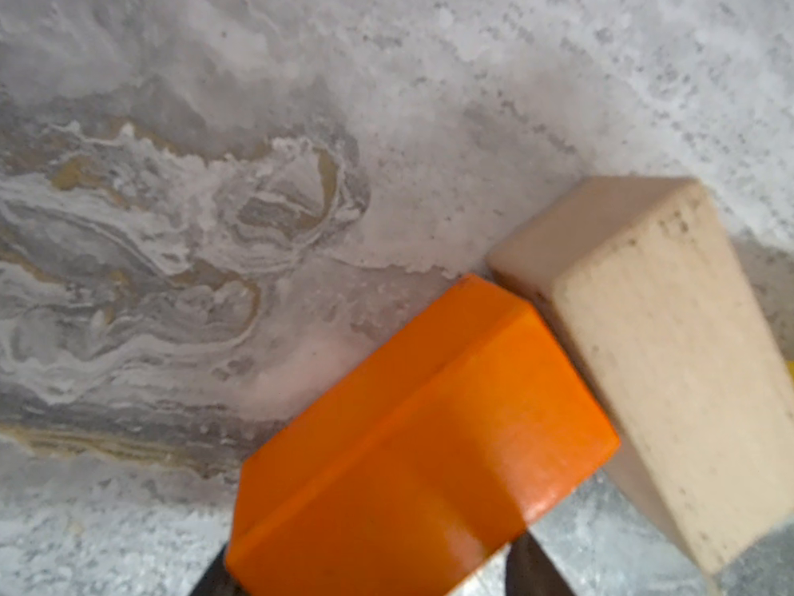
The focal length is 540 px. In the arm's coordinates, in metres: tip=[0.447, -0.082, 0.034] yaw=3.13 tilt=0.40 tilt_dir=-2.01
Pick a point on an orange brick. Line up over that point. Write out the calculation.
Orange brick: pixel (422, 466)
Where the gripper would land: (378, 554)
Gap right in the image ≈ 0.004 m
Gap up in the image ≈ 0.024 m
Image right, in the arm's axes = (cos(yaw), sin(yaw)) = (cos(3.13), sin(3.13)) = (-1.000, 0.012)
Image up, in the arm's axes = (-sin(yaw), cos(yaw)) = (-0.012, -1.000)
Move = gap right × image right + gap up × image up = 0.004 × (-1.000, 0.012) + 0.024 × (-0.012, -1.000) = (-0.004, -0.024) m
Goal = tip + move = (0.447, -0.082) + (-0.004, -0.024) = (0.443, -0.106) m
Length of the move = √((-0.004)² + (-0.024)²) = 0.024 m
Lined up already (within 0.02 m)? 0.024 ≥ 0.02, so no
